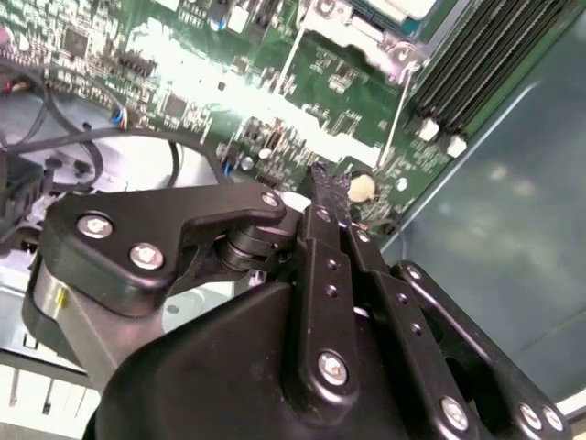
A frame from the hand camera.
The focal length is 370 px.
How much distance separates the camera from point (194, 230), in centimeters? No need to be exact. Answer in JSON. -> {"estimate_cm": 9}
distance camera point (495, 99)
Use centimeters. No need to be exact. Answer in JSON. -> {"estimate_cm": 20}
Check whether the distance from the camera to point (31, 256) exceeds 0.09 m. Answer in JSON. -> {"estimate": true}
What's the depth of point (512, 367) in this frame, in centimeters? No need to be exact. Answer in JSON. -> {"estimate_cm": 9}
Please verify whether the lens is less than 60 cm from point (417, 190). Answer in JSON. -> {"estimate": true}
